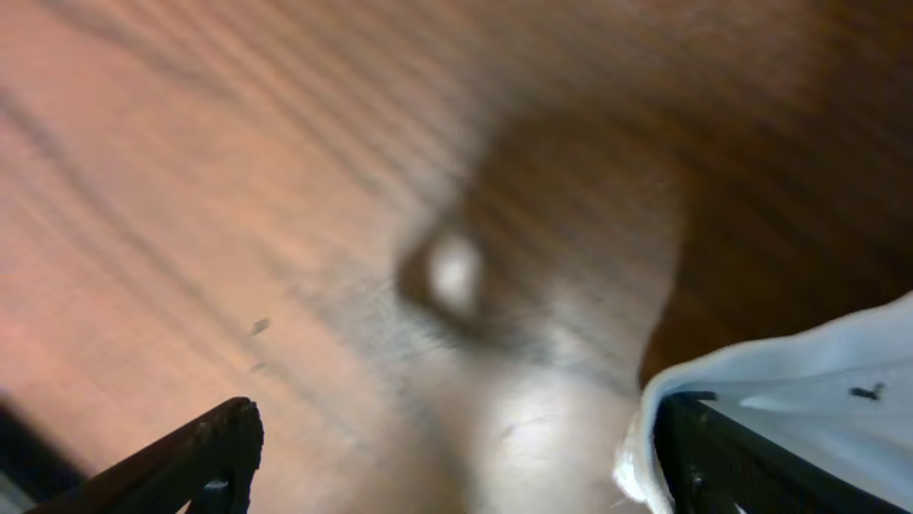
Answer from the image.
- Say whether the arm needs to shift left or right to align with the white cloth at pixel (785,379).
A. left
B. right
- B
